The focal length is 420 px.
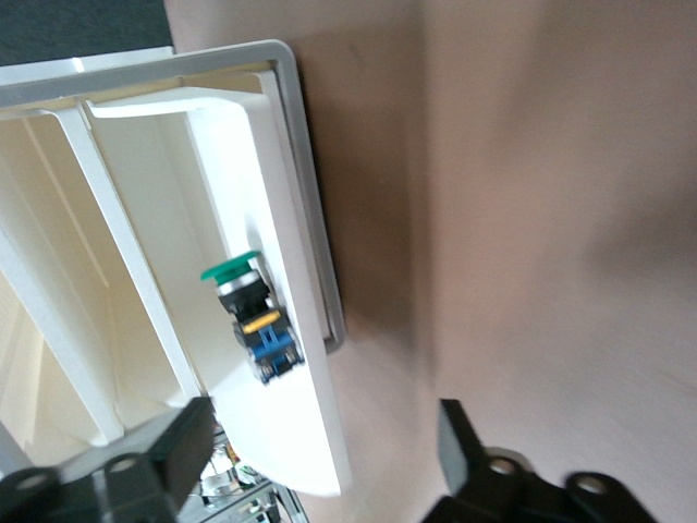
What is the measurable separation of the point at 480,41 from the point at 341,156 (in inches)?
5.89

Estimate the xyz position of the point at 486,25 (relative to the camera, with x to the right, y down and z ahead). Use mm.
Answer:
(53, -96, 167)

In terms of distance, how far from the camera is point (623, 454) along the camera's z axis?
0.18m

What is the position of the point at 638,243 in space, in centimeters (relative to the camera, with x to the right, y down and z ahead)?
(9.8, -0.8, 14.3)

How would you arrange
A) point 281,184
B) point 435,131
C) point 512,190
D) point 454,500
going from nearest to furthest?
1. point 454,500
2. point 512,190
3. point 435,131
4. point 281,184

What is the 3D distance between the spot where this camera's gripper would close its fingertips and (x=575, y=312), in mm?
113

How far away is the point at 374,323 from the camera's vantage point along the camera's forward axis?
0.35m

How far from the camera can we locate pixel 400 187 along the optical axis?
0.838ft

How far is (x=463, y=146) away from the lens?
19.9cm

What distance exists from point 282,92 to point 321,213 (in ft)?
0.34

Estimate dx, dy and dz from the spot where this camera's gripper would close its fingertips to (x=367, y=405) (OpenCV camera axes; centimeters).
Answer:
(2.7, 8.4, 27.7)

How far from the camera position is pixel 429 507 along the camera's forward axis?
38.9 centimetres

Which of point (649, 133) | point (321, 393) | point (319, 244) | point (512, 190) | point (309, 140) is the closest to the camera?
point (649, 133)

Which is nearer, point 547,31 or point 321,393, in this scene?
point 547,31

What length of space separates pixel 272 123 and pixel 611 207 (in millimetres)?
163

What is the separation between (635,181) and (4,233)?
359 millimetres

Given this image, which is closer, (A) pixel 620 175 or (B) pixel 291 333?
(A) pixel 620 175

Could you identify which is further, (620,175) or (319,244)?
(319,244)

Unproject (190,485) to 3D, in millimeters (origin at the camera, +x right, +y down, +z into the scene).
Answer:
(-50, 68, 129)

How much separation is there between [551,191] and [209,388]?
335 millimetres

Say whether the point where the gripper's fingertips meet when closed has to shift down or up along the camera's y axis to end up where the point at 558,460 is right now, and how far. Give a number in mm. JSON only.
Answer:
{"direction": "down", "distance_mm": 37}

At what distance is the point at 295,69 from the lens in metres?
0.31

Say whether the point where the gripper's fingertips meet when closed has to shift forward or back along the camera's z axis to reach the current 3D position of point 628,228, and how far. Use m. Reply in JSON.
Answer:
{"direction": "back", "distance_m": 0.020}

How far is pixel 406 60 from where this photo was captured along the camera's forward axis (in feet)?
0.70

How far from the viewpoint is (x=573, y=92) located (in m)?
0.14

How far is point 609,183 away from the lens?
146mm

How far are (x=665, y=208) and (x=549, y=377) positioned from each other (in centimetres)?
9.9
